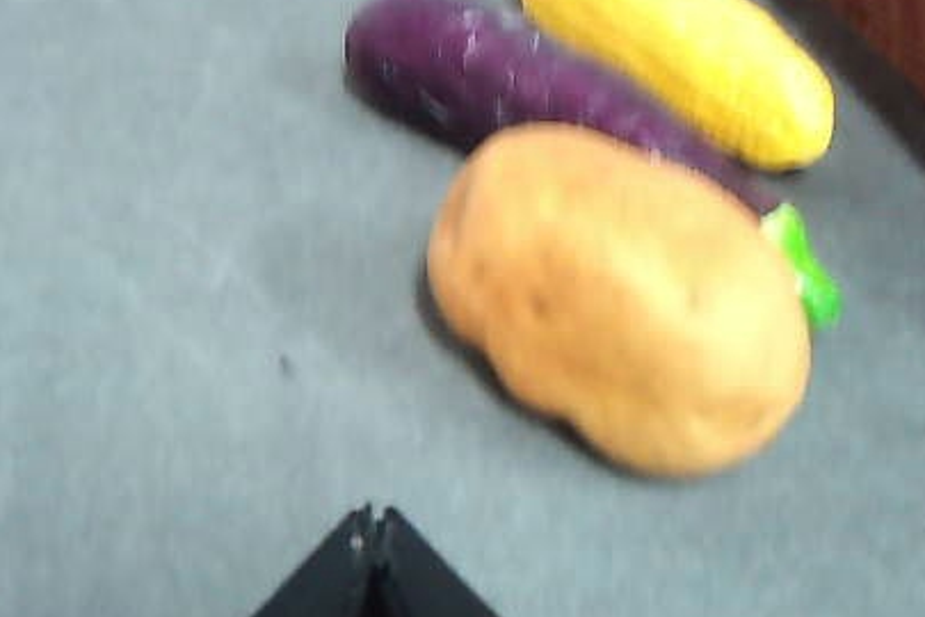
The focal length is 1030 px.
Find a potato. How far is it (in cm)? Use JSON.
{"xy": [622, 300], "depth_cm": 21.0}
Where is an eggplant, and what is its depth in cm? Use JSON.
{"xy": [503, 76], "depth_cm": 30.1}
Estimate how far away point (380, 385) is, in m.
0.25
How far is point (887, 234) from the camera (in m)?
0.32
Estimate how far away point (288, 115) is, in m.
0.34
